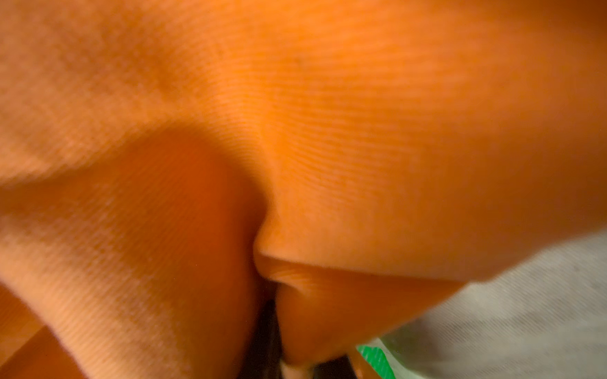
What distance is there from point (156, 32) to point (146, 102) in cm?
1.4

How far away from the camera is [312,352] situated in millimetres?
66

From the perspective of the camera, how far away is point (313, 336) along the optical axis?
0.219 ft

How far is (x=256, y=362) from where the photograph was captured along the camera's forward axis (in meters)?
0.07

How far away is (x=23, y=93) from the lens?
0.04 meters

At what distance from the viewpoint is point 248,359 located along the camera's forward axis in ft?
0.22

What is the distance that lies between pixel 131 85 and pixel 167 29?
0.044ft

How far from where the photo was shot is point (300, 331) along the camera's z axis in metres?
0.07

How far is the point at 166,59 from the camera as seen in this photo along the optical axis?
1.89 inches

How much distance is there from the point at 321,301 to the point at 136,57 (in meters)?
0.07

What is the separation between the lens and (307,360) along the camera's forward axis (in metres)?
0.07

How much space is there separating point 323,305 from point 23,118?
0.08 meters

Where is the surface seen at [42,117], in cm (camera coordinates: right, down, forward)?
(-5.3, -1.4, 4.4)

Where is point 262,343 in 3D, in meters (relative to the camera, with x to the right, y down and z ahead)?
(-0.013, 0.043, 0.071)

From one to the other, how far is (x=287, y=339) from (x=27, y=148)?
7.5 cm

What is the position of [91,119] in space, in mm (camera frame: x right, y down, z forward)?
(-45, -14, 47)

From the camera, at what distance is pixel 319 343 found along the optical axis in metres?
0.07
